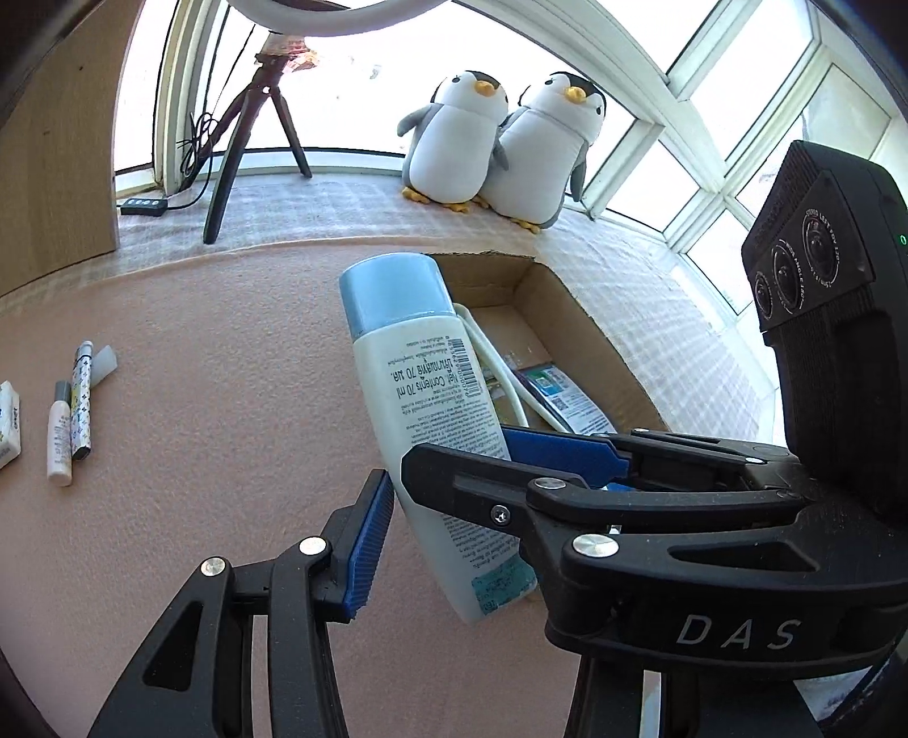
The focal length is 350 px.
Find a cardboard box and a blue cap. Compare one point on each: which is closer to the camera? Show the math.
Cardboard box: pixel (528, 313), depth ≈ 35.5 cm
Blue cap: pixel (389, 288), depth ≈ 12.1 cm
Compare the depths: 12.1 < 35.5
Answer: blue cap
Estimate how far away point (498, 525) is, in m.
0.08
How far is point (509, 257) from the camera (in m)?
0.31
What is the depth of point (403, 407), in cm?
11.3
